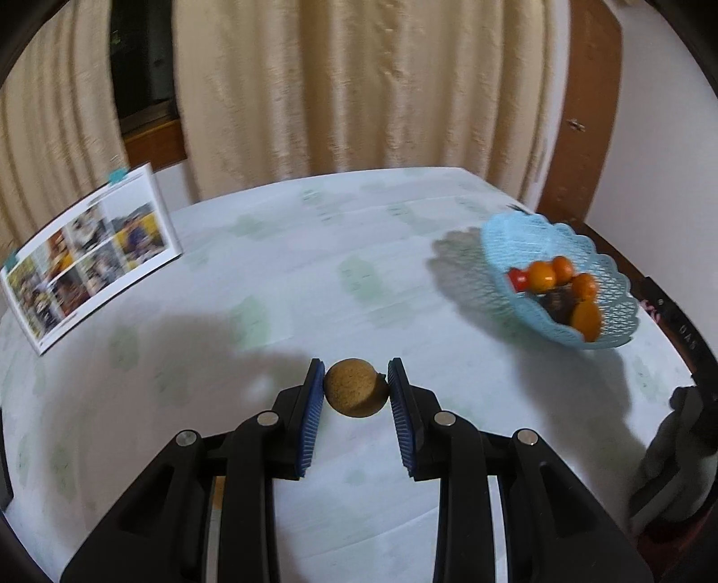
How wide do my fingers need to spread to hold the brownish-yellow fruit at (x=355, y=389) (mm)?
27

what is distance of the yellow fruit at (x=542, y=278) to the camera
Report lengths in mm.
250

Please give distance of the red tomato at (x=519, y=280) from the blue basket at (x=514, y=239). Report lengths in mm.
76

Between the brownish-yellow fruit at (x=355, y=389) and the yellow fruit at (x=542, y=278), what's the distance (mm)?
255

